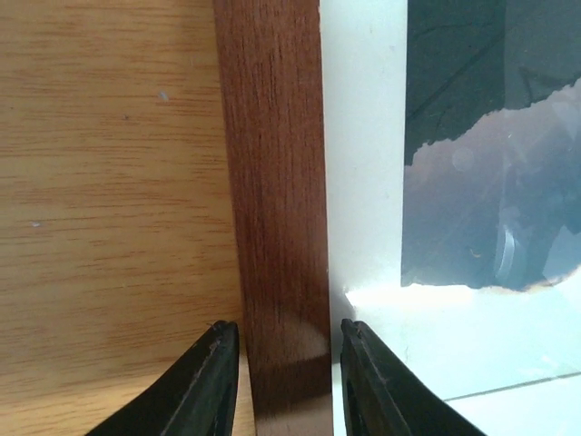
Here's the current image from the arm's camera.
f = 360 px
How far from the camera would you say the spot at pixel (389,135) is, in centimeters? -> approximately 9.7 centimeters
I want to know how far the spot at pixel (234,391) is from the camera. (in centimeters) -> approximately 9.5 centimeters
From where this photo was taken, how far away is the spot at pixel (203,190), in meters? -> approximately 0.090 meters
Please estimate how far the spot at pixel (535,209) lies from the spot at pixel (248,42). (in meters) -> approximately 0.100 meters
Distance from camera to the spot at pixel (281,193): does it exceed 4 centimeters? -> yes
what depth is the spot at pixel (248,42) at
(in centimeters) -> approximately 8.4 centimeters
